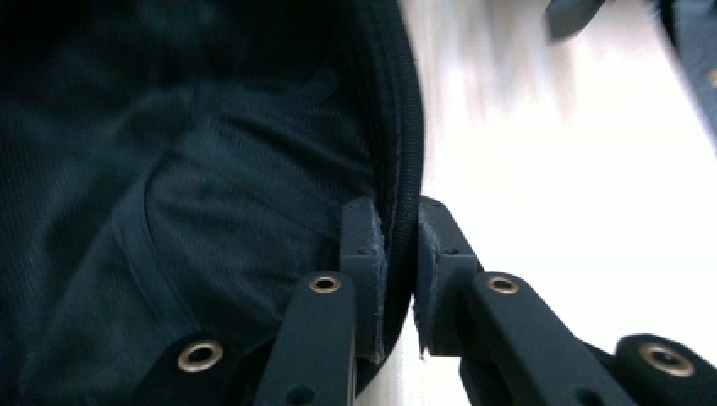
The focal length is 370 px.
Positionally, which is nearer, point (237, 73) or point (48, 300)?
point (48, 300)

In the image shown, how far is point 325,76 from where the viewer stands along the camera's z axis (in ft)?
0.56

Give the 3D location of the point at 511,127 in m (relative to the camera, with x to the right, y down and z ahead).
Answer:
(0.073, -0.035, 0.172)

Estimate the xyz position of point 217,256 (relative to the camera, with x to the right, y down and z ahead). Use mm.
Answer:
(-53, 20, 138)

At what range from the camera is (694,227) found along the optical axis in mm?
147

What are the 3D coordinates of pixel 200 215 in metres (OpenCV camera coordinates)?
(-0.064, 0.005, 0.149)

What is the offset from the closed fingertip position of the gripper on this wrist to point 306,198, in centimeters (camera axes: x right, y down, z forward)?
(-3.2, -0.8, 4.2)

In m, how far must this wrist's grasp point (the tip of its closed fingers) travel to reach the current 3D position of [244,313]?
0.06

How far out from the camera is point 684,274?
14.0cm

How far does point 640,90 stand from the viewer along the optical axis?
178mm

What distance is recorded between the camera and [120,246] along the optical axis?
0.472 feet

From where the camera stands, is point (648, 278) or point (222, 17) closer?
point (648, 278)

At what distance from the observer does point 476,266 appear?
0.07 m

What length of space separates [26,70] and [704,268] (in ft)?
1.01

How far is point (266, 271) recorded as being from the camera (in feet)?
0.45

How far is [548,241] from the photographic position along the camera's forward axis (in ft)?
0.48

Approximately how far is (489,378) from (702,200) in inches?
6.01

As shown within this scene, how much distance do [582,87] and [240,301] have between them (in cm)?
18.6

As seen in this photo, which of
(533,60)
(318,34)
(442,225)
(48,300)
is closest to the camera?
(442,225)

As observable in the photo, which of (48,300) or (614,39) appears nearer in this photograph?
(48,300)

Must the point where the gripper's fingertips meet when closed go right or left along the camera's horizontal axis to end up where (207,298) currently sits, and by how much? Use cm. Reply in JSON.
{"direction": "left", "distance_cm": 6.4}

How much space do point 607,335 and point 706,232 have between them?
63 millimetres

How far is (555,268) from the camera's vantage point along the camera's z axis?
0.14 metres

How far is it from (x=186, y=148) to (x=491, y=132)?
0.14m

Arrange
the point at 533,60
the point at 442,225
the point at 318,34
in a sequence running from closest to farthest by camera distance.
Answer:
the point at 442,225
the point at 318,34
the point at 533,60

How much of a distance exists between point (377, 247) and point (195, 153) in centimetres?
11.8

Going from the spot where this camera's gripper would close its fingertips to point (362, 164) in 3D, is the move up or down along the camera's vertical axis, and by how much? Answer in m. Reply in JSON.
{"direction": "up", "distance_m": 0.022}
